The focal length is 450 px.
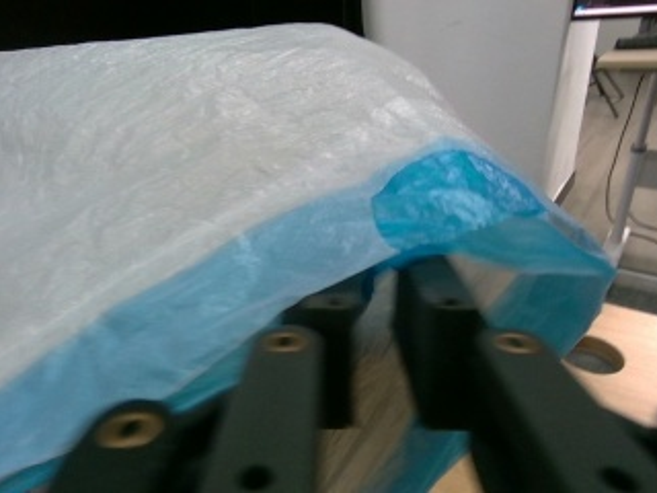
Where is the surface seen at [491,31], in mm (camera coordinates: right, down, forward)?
(563, -740, 1524)

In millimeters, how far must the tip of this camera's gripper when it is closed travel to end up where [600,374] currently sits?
333

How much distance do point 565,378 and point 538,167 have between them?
5.824ft

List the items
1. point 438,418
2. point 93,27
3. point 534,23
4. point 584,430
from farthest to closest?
point 534,23, point 93,27, point 438,418, point 584,430

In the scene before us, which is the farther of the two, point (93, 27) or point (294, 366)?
point (93, 27)

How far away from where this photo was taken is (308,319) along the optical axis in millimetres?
80

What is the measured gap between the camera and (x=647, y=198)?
80.78 inches

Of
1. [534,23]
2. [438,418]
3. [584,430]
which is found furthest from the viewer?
[534,23]

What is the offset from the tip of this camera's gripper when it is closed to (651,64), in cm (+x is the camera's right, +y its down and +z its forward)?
(82.7, -47.7, 102.4)

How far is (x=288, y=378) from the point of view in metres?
0.062

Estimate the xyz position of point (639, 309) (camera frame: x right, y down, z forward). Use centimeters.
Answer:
(98.1, 19.8, 138.7)

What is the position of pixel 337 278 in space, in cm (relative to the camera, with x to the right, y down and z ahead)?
(0.2, 0.6, 8.8)

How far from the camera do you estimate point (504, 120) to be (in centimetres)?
162.7

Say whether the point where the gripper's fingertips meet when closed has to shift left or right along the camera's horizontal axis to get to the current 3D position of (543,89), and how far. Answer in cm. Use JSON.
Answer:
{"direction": "right", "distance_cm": 73.0}

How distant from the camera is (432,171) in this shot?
0.321ft

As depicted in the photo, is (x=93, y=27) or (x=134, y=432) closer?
(x=134, y=432)

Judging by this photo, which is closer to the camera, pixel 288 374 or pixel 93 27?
pixel 288 374

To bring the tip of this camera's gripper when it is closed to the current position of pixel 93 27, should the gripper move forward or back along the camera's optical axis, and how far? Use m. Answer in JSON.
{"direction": "forward", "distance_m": 0.970}

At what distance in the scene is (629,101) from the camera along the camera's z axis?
3.370m

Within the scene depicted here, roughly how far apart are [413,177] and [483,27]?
169.5 centimetres

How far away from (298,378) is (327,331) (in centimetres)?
1.8

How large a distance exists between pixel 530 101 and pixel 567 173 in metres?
0.672

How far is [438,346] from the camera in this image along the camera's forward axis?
2.99 inches

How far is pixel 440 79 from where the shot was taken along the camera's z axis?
1.682 meters

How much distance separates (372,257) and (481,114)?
174.0 centimetres

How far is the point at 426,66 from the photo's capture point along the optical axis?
1.689 m

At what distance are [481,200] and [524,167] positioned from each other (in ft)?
5.722
